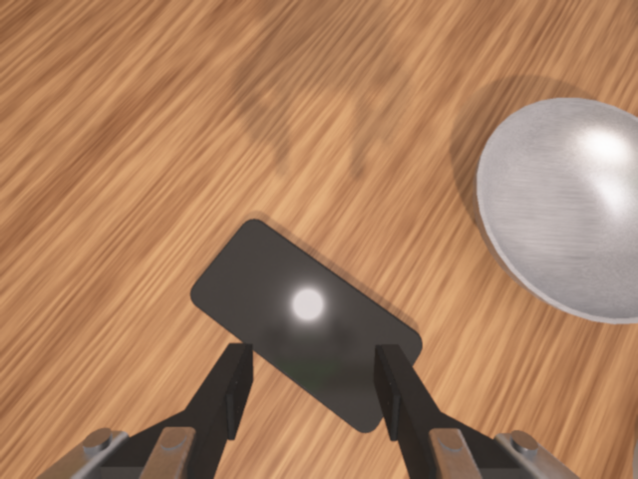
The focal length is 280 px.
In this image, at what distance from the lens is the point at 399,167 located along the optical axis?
0.720 feet

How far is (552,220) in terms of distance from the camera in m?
0.210

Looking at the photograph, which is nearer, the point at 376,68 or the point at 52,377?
the point at 52,377

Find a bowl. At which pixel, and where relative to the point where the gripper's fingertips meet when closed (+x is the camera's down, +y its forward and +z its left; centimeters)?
(564, 206), offset (-6.8, 11.6, -18.8)

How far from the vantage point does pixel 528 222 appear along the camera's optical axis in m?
0.209

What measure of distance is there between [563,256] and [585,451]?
0.414ft

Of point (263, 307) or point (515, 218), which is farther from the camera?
point (515, 218)

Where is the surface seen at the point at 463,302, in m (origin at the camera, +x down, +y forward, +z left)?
(0.045, 0.199, -0.102)

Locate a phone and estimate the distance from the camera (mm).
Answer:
(302, 319), 184 mm

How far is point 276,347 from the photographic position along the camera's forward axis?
0.180 meters

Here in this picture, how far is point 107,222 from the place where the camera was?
20.2 centimetres

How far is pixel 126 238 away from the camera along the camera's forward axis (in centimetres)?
20.0

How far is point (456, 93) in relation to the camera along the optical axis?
0.236 metres

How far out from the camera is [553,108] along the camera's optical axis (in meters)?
0.196

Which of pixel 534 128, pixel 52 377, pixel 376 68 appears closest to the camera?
pixel 52 377

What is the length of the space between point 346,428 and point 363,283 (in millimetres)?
92

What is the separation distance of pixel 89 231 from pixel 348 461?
23.3 centimetres

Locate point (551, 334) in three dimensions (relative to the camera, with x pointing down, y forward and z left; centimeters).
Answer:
(6.6, 19.6, -16.3)
